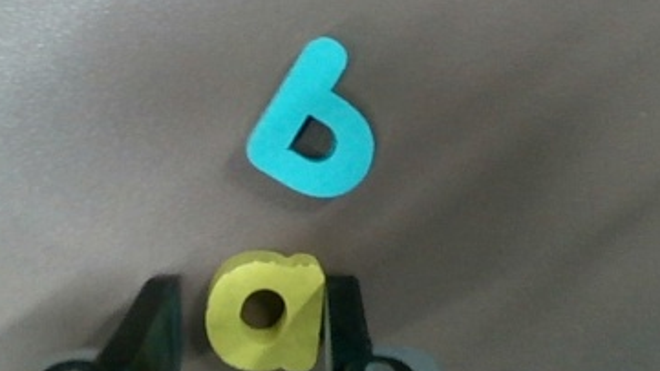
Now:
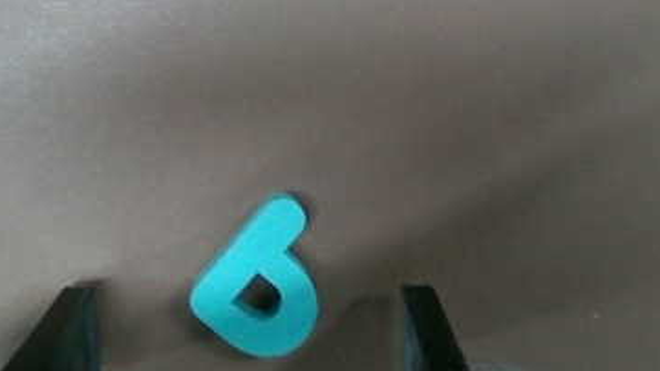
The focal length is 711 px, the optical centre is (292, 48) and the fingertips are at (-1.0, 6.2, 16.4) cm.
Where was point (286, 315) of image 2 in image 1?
[343, 152]
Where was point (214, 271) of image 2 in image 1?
[266, 117]
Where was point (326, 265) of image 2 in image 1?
[374, 102]
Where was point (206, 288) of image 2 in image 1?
[260, 134]
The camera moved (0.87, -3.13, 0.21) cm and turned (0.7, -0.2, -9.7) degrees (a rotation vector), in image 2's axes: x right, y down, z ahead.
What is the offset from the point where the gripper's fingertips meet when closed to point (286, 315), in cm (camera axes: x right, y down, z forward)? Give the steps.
Match in image 1: (343, 152)
Lens distortion: small
With the camera's turn undone = (343, 152) rotated by (-0.7, 0.2, 9.7) degrees = (327, 168)
Parallax in y = 168 - 315 = -147 px
Pixels from centre = 168 - 48 = 120 px
Depth = (focal length * move down - pixels from centre * move ahead) / parallax = (711 * (-3.13) - 120 * 0.21) / (-147) = (-2225.43 - 25.2) / (-147) = -2250.63 / (-147) = 15.3 cm
Right of the camera = (x - centre x) * depth / focal length = (286 - 292) * 15.3 / 711 = -0.1 cm
Down from the camera = (y - centre y) * depth / focal length = (315 - 48) * 15.3 / 711 = 5.7 cm
From the fingertips = (right, down, depth) - fingertips = (-0.1, 5.7, 15.3) - (-1.0, 6.2, 16.4) = (0.9, -0.5, -1.1) cm
Would closing now pinch that exact spot? yes
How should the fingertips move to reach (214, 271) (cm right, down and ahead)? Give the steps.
Match in image 1: (266, 117)
Lens distortion: small
With the camera's turn undone = (266, 117) rotated by (-0.7, 0.2, 9.7) degrees = (256, 121)
Parallax in y = 121 - 271 = -150 px
Pixels from centre = 121 - 48 = 73 px
Depth = (focal length * move down - pixels from centre * move ahead) / parallax = (711 * (-3.13) - 73 * 0.21) / (-150) = (-2225.43 - 15.33) / (-150) = -2240.76 / (-150) = 14.9 cm
Right of the camera = (x - centre x) * depth / focal length = (214 - 292) * 14.9 / 711 = -1.6 cm
Down from the camera = (y - centre y) * depth / focal length = (271 - 48) * 14.9 / 711 = 4.7 cm
From the fingertips = (right, down, depth) - fingertips = (-1.6, 4.7, 14.9) - (-1.0, 6.2, 16.4) = (-0.6, -1.5, -1.5) cm
Would closing now pinch that exact spot? maybe
